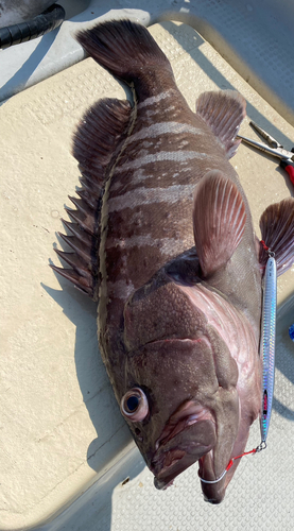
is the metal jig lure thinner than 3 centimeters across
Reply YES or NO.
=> YES
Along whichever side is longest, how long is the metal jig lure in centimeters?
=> About 18.5 centimeters.
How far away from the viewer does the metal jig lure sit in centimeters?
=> The depth is 57.0 centimeters.
